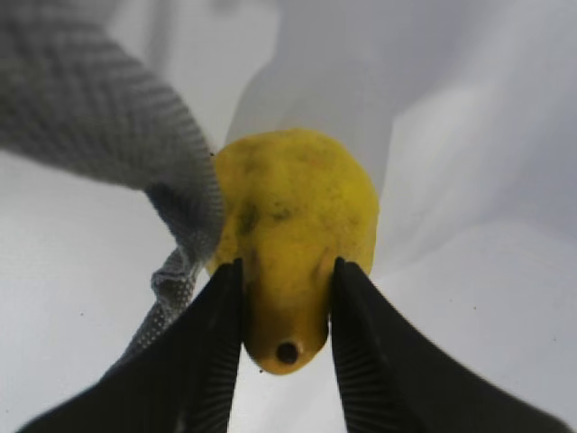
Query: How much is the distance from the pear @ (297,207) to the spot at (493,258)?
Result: 11.2 cm.
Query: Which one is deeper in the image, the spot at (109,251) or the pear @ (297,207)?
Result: The spot at (109,251).
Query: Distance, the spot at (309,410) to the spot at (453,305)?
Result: 8.3 cm.
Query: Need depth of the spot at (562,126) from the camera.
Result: 18.3 cm.
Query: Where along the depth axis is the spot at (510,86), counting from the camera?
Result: 18.3 cm.
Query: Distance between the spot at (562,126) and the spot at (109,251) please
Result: 20.2 cm.
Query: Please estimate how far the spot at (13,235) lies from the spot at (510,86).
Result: 22.7 cm.
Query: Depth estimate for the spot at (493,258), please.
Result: 19.3 cm.
